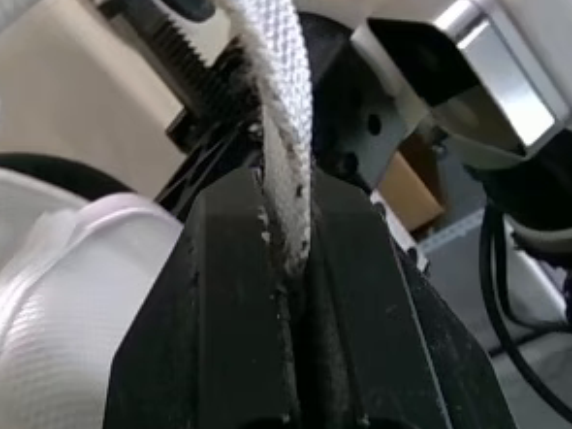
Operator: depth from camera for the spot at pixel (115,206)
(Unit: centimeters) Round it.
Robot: 14 centimeters
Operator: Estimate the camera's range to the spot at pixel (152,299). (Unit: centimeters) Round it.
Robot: 7 centimeters
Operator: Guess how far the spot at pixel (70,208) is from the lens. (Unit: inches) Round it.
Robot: 6 inches
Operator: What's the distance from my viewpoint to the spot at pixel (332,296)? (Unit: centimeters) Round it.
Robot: 7 centimeters
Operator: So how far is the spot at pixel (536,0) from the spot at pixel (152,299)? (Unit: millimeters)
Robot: 138 millimeters
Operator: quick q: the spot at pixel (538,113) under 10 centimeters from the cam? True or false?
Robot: false
